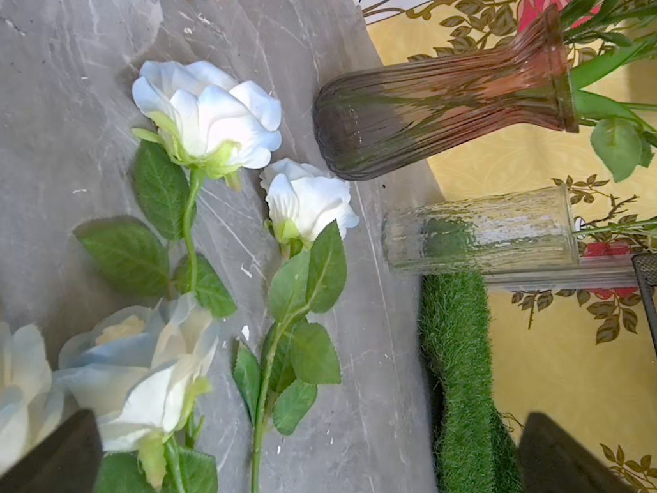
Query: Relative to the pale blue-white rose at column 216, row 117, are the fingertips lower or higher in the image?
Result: Lower.
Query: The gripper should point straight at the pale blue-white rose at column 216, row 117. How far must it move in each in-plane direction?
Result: Left: 1.8 inches, then up: 0.7 inches.
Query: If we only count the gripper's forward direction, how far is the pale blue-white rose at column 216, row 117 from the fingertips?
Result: About 6.4 inches.
